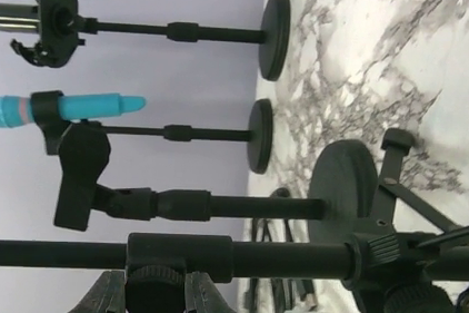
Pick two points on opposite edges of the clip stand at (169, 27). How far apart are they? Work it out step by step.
True size ≈ 29.3 cm
Edge pixels: (39, 17), (288, 37)
Apparent size = √((288 - 39)² + (37 - 17)²) = 250 px
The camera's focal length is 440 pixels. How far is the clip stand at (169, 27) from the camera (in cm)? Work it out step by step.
Depth = focal length × true size / apparent size = 440 × 29.3 / 250 = 51.6 cm
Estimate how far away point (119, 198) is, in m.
0.330
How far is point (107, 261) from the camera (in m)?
0.166
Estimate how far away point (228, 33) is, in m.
0.572
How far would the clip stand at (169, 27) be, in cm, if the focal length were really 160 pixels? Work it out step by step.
Depth = focal length × true size / apparent size = 160 × 29.3 / 250 = 18.8 cm
